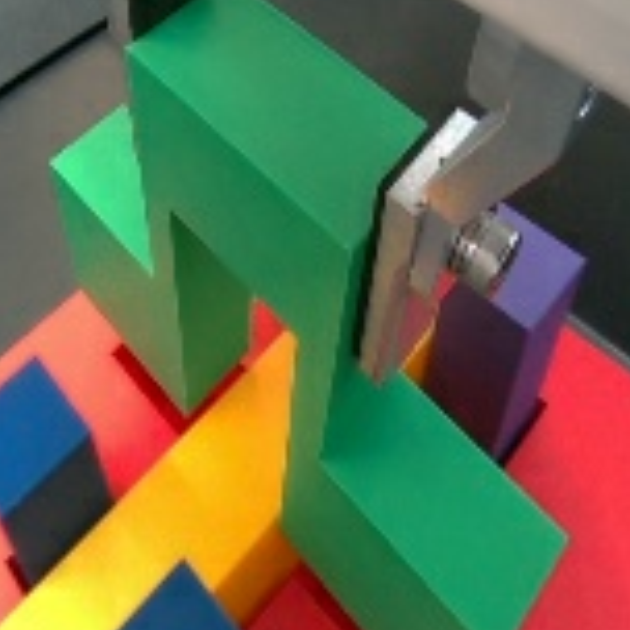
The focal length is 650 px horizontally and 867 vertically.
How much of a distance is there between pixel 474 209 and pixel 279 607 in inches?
5.11

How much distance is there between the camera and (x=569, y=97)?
0.306 feet

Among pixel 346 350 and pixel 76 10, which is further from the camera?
pixel 76 10

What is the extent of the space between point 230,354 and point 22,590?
93 millimetres

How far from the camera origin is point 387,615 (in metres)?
0.166

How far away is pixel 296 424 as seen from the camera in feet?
0.522

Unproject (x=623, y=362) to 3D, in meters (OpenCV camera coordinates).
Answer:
(0.146, 0.018, 0.327)

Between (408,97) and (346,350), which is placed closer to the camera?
(346,350)

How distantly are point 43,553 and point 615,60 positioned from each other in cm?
16.9

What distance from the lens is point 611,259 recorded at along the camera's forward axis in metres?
0.320

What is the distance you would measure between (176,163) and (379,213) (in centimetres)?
5.2

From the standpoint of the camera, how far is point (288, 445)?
6.59 inches

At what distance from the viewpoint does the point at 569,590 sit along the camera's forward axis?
209mm

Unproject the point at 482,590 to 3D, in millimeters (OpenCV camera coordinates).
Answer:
(37, 46, 146)

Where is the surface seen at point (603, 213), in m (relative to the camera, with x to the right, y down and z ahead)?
(0.131, -0.034, 0.316)

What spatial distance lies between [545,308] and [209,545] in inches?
4.33

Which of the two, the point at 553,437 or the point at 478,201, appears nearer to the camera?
the point at 478,201

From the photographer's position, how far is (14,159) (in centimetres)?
40.2

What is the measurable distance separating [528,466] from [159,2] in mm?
167

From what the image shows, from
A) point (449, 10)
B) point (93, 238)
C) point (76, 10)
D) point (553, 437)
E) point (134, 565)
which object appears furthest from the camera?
point (76, 10)

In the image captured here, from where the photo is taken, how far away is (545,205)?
334 mm

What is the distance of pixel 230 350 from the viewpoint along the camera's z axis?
21.0 centimetres

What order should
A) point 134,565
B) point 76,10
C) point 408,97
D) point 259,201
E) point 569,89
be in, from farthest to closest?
point 76,10
point 408,97
point 134,565
point 259,201
point 569,89
